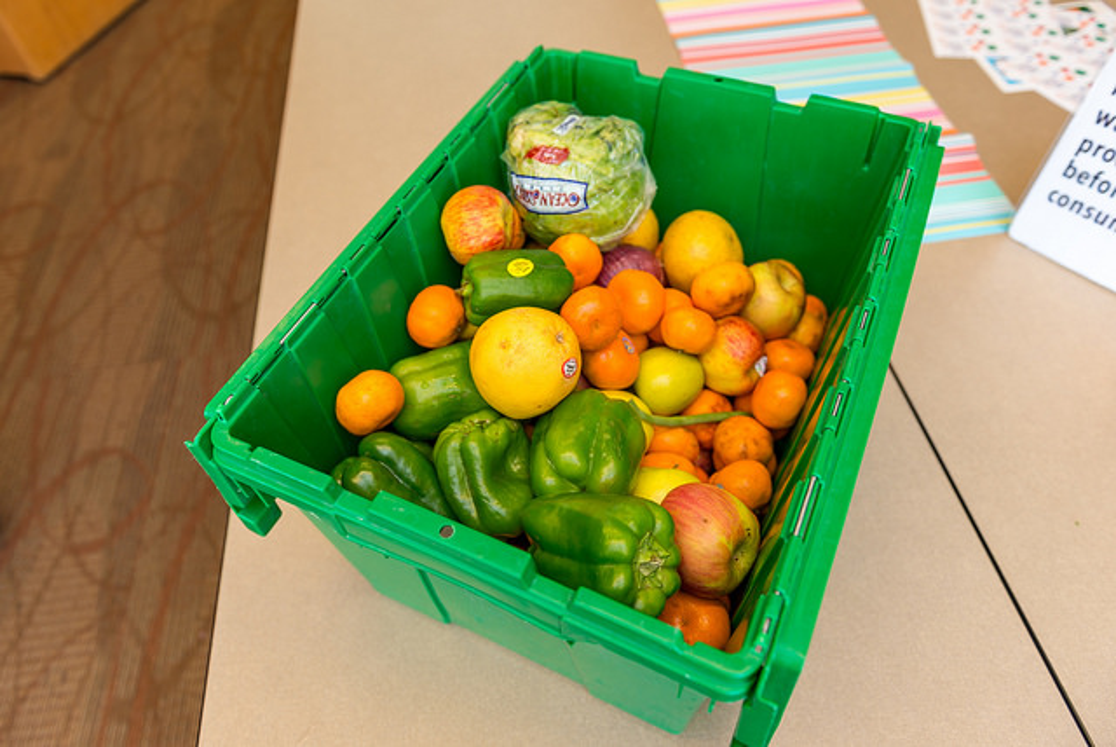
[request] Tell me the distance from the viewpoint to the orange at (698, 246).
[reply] 81.7 centimeters.
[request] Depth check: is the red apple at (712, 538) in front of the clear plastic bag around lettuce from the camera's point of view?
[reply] Yes.
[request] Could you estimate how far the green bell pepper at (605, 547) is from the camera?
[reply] 56.3 centimeters.
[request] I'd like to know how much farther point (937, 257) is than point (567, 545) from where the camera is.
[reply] 37.2 centimeters.
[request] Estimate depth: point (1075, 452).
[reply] 80.0 centimeters.
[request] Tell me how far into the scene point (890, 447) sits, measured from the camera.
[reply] 80.7 centimeters.
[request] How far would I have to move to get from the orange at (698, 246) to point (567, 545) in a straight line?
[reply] 34.5 centimeters.
